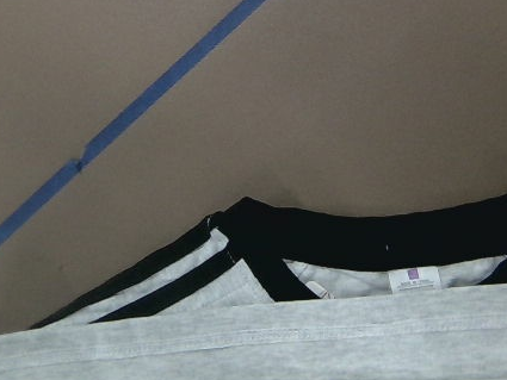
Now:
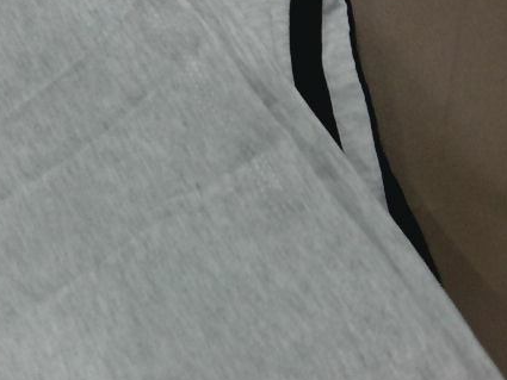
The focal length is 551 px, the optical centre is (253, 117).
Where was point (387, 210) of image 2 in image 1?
out of view
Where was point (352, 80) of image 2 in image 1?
out of view
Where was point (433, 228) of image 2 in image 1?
out of view
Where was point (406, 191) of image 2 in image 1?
out of view
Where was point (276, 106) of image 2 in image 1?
out of view
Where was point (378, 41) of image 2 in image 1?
out of view
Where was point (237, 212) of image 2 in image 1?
out of view
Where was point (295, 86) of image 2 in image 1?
out of view
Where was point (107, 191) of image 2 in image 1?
out of view
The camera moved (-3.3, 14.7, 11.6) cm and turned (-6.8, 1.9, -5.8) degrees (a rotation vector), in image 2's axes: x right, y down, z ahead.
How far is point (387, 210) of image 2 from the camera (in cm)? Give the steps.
Match in image 1: out of view, so can't triangulate
Depth by eye ≈ 18.5 cm
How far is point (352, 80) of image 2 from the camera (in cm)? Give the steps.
Match in image 1: out of view, so can't triangulate
Depth by eye ≈ 18.9 cm
